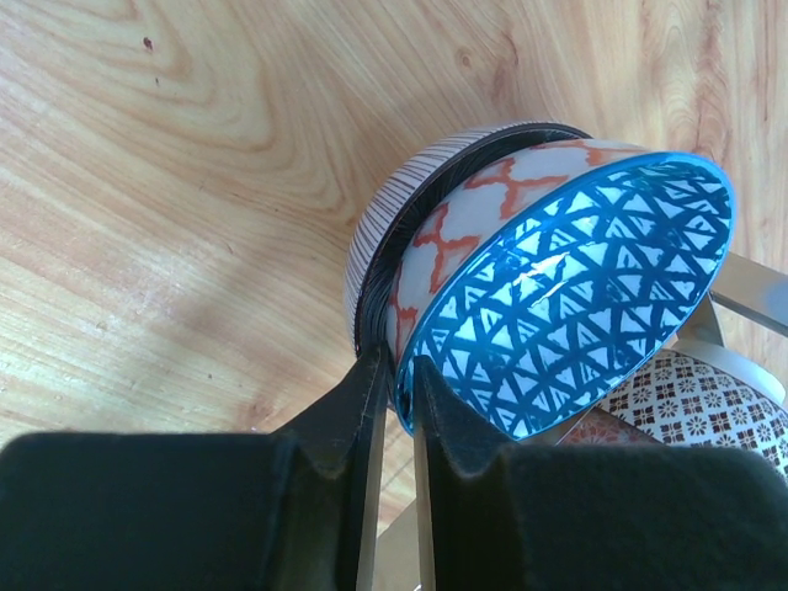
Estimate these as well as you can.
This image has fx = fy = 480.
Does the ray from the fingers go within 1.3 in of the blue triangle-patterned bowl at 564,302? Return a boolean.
false
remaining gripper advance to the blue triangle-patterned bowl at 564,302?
4 cm from the fingertips.
